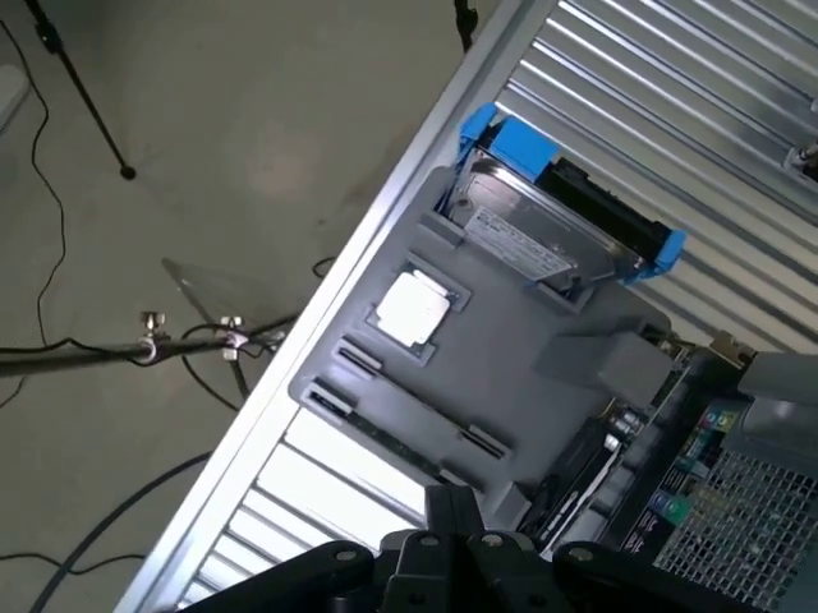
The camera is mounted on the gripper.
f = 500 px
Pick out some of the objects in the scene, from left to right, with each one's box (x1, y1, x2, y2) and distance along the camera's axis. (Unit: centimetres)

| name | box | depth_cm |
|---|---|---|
| black tripod | [0, 336, 233, 378] | 37.9 |
| black cable | [29, 452, 212, 613] | 43.0 |

